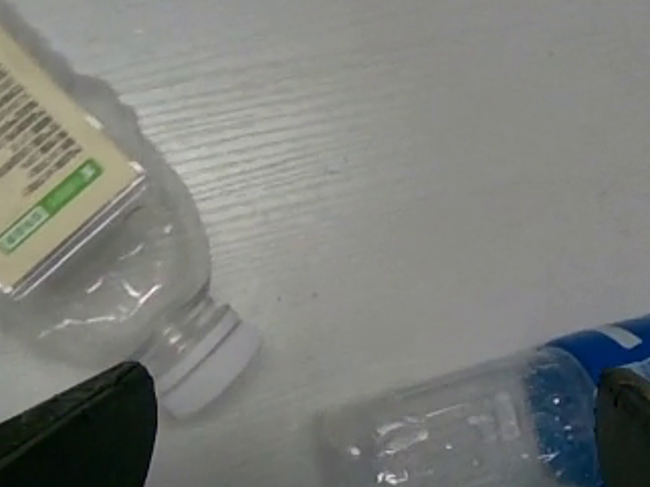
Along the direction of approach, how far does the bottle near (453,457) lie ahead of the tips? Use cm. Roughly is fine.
8
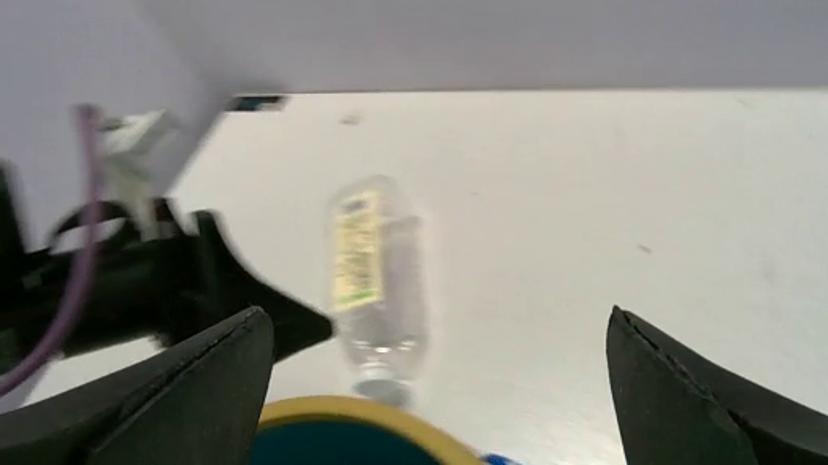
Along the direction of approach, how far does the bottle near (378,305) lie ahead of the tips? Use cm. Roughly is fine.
24
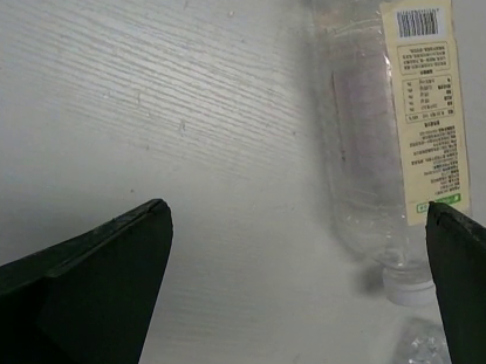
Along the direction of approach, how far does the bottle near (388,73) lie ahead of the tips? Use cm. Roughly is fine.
13
